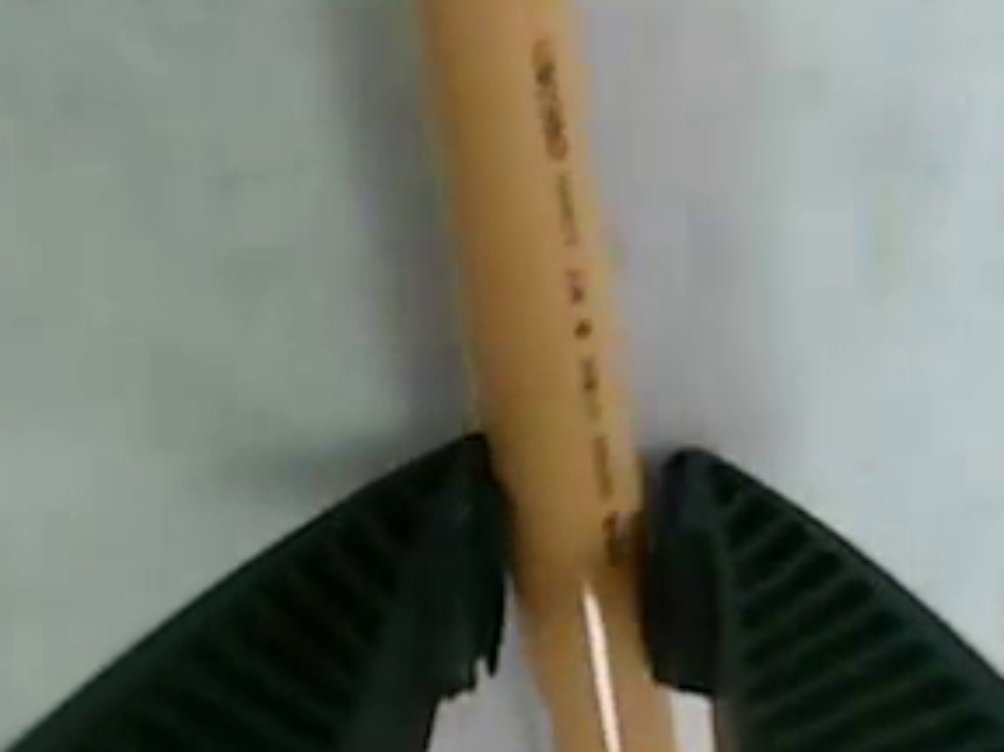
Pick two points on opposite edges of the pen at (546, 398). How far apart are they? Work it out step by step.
Actual span ≈ 1.2 cm
Edges: (478, 408), (624, 387)
Span in the image = sqrt((624 - 478)^2 + (408 - 387)^2) = 148 px
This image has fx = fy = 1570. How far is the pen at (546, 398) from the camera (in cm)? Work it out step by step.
Distance = focal length * actual span / span in the image = 1570 * 1.2 / 148 = 12.7 cm
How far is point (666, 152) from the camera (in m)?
0.125
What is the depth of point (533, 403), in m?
0.126
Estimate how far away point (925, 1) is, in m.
0.120
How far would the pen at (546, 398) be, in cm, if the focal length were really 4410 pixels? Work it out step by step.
Distance = focal length * actual span / span in the image = 4410 * 1.2 / 148 = 35.8 cm
